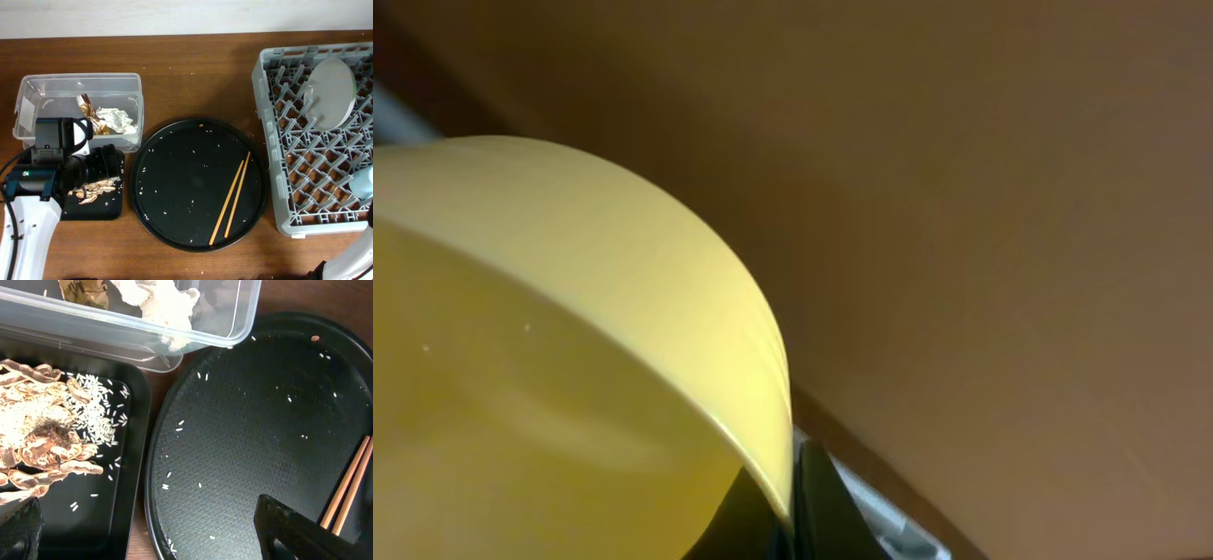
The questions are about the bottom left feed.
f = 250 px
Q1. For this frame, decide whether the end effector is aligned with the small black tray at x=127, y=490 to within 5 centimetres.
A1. no

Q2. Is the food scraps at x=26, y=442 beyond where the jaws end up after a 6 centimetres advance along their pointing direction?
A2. yes

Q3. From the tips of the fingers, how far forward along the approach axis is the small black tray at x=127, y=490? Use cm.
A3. 12.0 centimetres

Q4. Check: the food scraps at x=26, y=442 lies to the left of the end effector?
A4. yes

